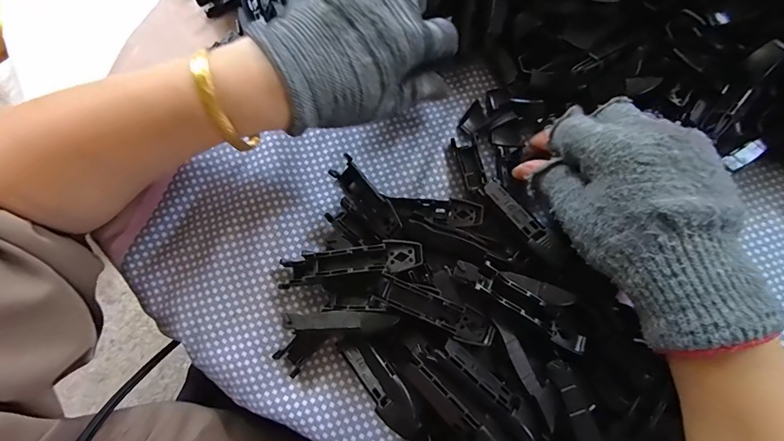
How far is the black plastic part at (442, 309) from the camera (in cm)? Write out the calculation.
Edges: (381, 280), (492, 338)
True size ≈ 6.7 cm
Size in pixels = √((492 − 381)² + (338 − 280)²) = 125 px
Focal length ≈ 410 px
Depth = focal length × true size / size in pixels = 410 × 6.7 / 125 = 22.0 cm
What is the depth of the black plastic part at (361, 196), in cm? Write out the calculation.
Edges: (334, 170), (393, 238)
True size ≈ 5.8 cm
Size in pixels = √((393 − 334)² + (238 − 170)²) = 90 px
Depth = focal length × true size / size in pixels = 410 × 5.8 / 90 = 26.4 cm
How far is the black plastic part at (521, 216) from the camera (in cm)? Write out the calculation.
Edges: (484, 185), (547, 244)
True size ≈ 5.2 cm
Size in pixels = √((547 − 484)² + (244 − 185)²) = 86 px
Depth = focal length × true size / size in pixels = 410 × 5.2 / 86 = 24.8 cm
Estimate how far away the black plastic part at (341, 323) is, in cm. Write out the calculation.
Edges: (282, 320), (398, 322)
True size ≈ 6.4 cm
Size in pixels = √((398 − 282)² + (322 − 320)²) = 116 px
Depth = focal length × true size / size in pixels = 410 × 6.4 / 116 = 22.6 cm
